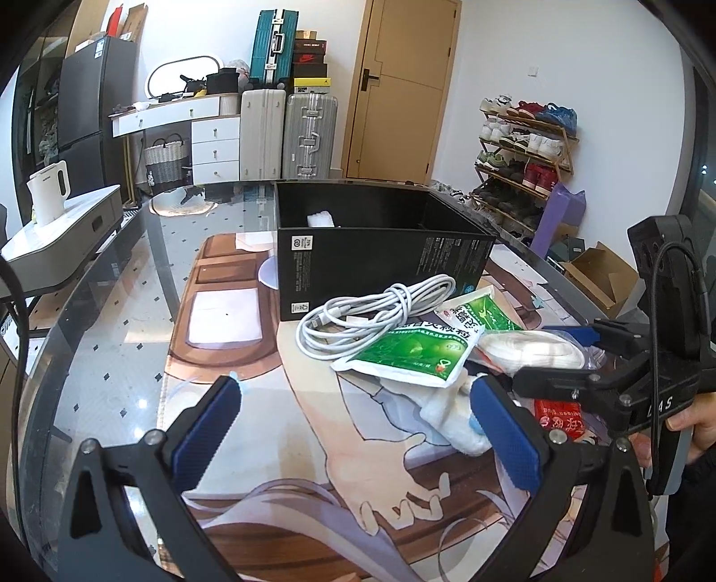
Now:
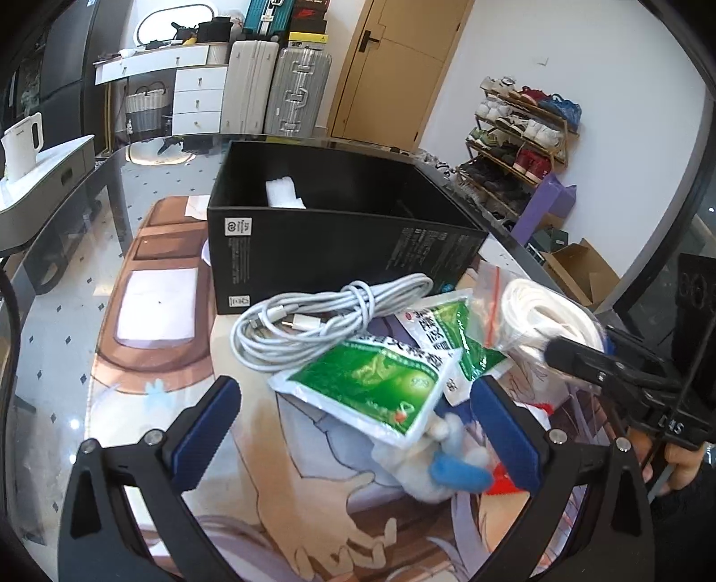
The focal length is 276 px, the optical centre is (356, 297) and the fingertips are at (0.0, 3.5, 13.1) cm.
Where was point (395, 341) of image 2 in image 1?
[431, 324]
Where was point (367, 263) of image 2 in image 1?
[400, 270]
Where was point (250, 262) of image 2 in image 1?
[310, 272]
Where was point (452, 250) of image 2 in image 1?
[468, 254]
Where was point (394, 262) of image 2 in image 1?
[422, 267]
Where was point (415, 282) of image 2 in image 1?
[441, 281]
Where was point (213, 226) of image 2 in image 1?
[282, 243]
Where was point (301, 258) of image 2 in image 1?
[350, 268]
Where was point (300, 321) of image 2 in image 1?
[351, 320]
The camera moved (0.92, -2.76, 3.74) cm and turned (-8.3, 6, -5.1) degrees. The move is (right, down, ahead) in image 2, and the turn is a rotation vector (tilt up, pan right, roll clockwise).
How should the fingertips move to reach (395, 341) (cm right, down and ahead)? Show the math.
In image 1: (431, 324)
Lens distortion: small
Corrected for the turn = (431, 324) rotated by (8.3, -6, 5.1) degrees = (400, 289)
Parallax in y = 289 - 341 = -52 px
Pixels from centre = 289 - 297 = -8 px
Depth = (focal length · move down - pixels from centre · move ahead) / parallax = (276 · (-2.76) - (-8) · 3.74) / (-52) = (-761.76 - (-29.92)) / (-52) = -731.84 / (-52) = 14.1 cm
Right of the camera = (x - centre x) · depth / focal length = (395 - 356) · 14.1 / 276 = 2.0 cm
Down from the camera = (y - centre y) · depth / focal length = (341 - 297) · 14.1 / 276 = 2.2 cm
Offset = (right, down, depth) - fingertips = (2.0, 2.2, 14.1) - (0.0, 3.5, 13.1) = (2.0, -1.3, 1.0) cm
If I closed now, would that point be between the fingertips? maybe
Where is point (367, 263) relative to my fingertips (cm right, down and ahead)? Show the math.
In image 1: (400, 270)
Lens distortion: small
Corrected for the turn = (400, 270) rotated by (8.3, -6, 5.1) degrees = (375, 232)
Parallax in y = 232 - 263 = -31 px
Pixels from centre = 232 - 297 = -65 px
Depth = (focal length · move down - pixels from centre · move ahead) / parallax = (276 · (-2.76) - (-65) · 3.74) / (-31) = (-761.76 - (-243.1)) / (-31) = -518.66 / (-31) = 16.7 cm
Right of the camera = (x - centre x) · depth / focal length = (367 - 356) · 16.7 / 276 = 0.7 cm
Down from the camera = (y - centre y) · depth / focal length = (263 - 297) · 16.7 / 276 = -2.1 cm
Offset = (right, down, depth) - fingertips = (0.7, -2.1, 16.7) - (0.0, 3.5, 13.1) = (0.7, -5.6, 3.6) cm
If I closed now, would that point be between the fingertips? no
